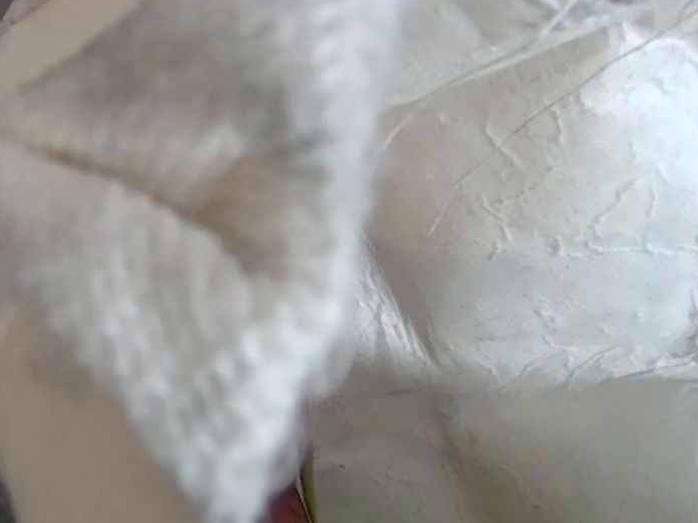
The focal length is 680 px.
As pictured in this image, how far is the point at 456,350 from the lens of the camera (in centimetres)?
31.2

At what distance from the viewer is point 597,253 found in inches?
10.53

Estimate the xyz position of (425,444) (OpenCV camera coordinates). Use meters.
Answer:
(0.029, 0.079, 0.341)

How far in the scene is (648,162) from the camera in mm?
225

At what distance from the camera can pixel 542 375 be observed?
1.033ft

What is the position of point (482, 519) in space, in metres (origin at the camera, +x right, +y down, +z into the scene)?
(0.050, 0.102, 0.324)

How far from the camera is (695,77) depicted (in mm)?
195

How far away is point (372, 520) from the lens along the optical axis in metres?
0.318

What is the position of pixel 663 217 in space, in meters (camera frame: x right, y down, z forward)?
(0.088, -0.013, 0.249)

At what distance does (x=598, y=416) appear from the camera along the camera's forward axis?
0.314m

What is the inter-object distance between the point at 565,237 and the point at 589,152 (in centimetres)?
4.4

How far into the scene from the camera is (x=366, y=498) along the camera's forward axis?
32.1cm

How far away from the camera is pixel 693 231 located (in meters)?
0.255
